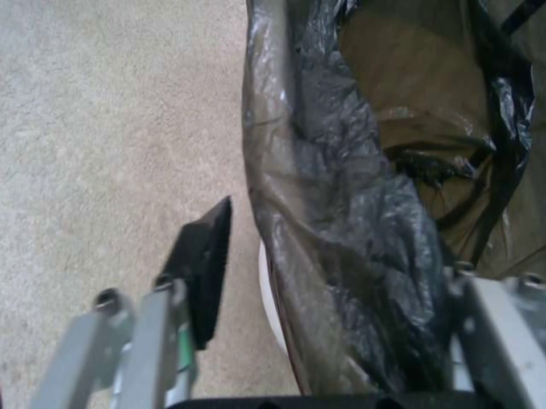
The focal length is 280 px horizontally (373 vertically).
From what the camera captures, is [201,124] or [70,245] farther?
[201,124]

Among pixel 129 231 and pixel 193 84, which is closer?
pixel 129 231

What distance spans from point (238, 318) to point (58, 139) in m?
0.241

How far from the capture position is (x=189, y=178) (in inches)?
12.63

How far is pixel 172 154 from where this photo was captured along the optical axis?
32.4 cm

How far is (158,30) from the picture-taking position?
14.35 inches

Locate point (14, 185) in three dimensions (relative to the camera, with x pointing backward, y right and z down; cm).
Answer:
(-27.6, -25.6, -1.7)

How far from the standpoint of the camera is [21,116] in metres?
0.295

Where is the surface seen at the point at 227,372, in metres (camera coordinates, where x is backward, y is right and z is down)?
(-0.276, -0.044, 0.122)

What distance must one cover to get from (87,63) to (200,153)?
157 millimetres

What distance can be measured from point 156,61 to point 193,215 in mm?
162

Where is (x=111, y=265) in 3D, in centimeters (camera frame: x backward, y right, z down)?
(-27.8, -16.0, 4.3)

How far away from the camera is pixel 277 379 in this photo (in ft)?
0.938

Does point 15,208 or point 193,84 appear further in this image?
point 193,84

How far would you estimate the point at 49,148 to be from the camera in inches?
11.52

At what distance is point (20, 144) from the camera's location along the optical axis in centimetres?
28.7

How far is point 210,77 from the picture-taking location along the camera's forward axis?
364 mm

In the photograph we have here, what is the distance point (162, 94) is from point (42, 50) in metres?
0.137

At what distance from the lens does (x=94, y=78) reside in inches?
12.84

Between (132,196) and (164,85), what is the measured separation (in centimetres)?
11.6

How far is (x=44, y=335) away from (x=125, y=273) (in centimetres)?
7.5
